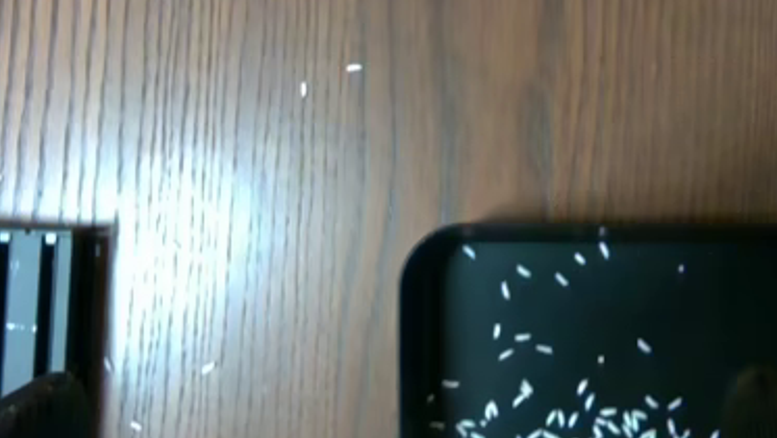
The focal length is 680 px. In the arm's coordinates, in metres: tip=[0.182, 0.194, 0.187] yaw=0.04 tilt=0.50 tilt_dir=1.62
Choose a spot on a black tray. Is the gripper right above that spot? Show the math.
Black tray: at (707, 290)
Going straight down, the gripper lands at: (407, 274)
Gap right in the image ≈ 0.127 m
Gap up in the image ≈ -0.010 m
Image right, in the arm's axes = (cos(yaw), sin(yaw)) = (cos(0.04), sin(0.04)) = (0.999, 0.040)
Image up, in the arm's axes = (-sin(yaw), cos(yaw)) = (-0.040, 0.999)
Move = gap right × image right + gap up × image up = 0.127 × (0.999, 0.040) + (-0.010) × (-0.040, 0.999) = (0.127, -0.005) m
Goal = tip + move = (0.182, 0.194) + (0.127, -0.005) = (0.309, 0.189) m
Distance to move = √(0.127² + (-0.005)²) = 0.127 m
Lined up (within 0.02 m)? 0.127 ≥ 0.02, so no
